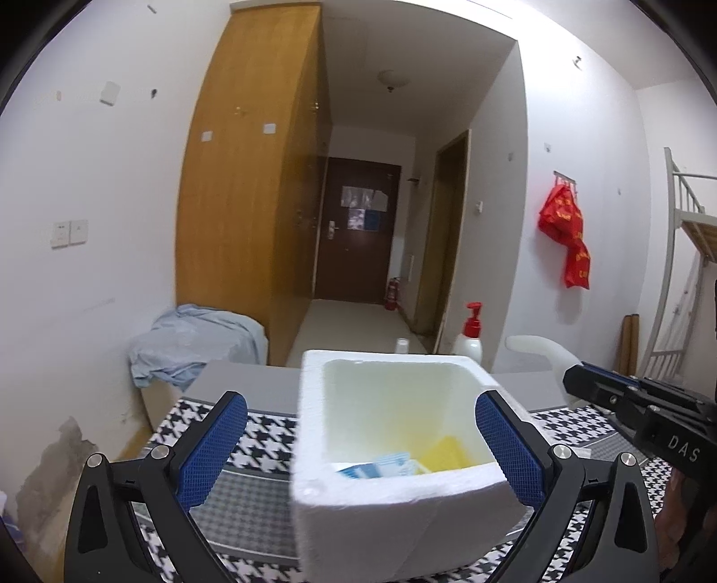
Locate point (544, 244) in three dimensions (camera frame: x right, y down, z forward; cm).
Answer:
(102.2, -38.0, 125.7)

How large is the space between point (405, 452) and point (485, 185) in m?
1.867

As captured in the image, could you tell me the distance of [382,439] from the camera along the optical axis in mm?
283

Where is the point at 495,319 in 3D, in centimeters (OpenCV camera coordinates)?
(78.5, 4.4, 147.4)

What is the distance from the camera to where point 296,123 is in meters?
1.240

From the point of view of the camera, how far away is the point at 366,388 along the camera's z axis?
0.264m

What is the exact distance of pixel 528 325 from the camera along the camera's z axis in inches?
54.64

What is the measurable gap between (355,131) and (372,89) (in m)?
1.225

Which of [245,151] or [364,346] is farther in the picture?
[364,346]

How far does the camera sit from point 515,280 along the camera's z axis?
1307 mm

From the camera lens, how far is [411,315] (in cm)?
316.5

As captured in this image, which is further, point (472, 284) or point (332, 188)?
point (332, 188)

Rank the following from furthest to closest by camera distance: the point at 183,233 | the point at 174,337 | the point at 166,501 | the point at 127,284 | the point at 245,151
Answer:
1. the point at 183,233
2. the point at 245,151
3. the point at 174,337
4. the point at 127,284
5. the point at 166,501

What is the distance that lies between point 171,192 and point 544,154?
6.646 feet

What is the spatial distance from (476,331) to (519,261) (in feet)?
3.779

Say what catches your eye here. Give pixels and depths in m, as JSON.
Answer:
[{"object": "box", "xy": [394, 489], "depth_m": 0.116}]

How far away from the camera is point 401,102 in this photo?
2348 mm

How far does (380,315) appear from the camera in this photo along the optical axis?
3.543 metres
